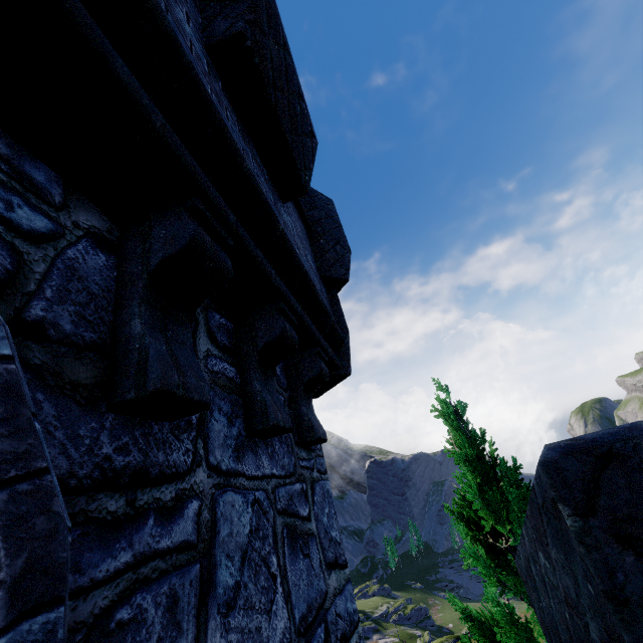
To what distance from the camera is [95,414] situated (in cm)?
102

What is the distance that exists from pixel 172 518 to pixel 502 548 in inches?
287

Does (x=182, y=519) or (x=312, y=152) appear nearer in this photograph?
(x=182, y=519)

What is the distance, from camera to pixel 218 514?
1447 mm

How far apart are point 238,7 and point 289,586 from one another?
11.8 feet

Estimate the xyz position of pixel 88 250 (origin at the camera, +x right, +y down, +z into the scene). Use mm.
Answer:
(-877, -267, 1213)

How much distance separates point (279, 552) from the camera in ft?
6.16

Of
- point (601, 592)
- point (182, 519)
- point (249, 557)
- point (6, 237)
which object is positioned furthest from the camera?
point (249, 557)

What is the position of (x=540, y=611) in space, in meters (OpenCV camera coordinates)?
(1.05, 1.39, 1.54)

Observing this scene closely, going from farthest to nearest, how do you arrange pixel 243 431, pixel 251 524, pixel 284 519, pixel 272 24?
pixel 272 24 > pixel 284 519 > pixel 243 431 > pixel 251 524

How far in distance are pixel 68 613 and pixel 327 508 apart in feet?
8.37

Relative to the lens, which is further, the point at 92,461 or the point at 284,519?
the point at 284,519

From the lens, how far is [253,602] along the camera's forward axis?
1.49 m

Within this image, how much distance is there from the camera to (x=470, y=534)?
21.1 ft

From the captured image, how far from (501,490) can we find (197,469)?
22.7 feet

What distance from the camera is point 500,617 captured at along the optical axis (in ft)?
16.1

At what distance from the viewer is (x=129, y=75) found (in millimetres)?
1048

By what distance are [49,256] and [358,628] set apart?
11.6 ft

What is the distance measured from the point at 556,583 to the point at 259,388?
5.28 feet

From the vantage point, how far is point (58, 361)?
96 cm

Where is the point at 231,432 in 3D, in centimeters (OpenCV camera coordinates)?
(-50, 62, 179)

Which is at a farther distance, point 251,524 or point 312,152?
point 312,152

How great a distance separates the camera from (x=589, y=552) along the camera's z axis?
846 mm
